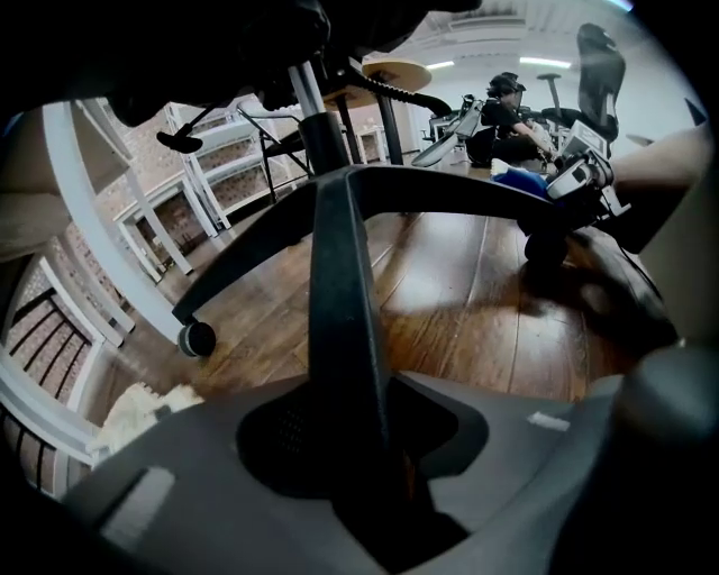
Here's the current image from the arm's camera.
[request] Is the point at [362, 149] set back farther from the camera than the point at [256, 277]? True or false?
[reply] True
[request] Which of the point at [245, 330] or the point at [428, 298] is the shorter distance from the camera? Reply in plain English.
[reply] The point at [428, 298].
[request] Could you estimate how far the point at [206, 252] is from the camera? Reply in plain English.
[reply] The depth is 96.7 cm.
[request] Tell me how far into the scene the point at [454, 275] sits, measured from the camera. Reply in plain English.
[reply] 23.9 cm.
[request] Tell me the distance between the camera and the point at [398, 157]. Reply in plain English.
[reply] The depth is 106.4 cm.
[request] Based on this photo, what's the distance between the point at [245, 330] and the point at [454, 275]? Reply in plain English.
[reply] About 36.1 cm.
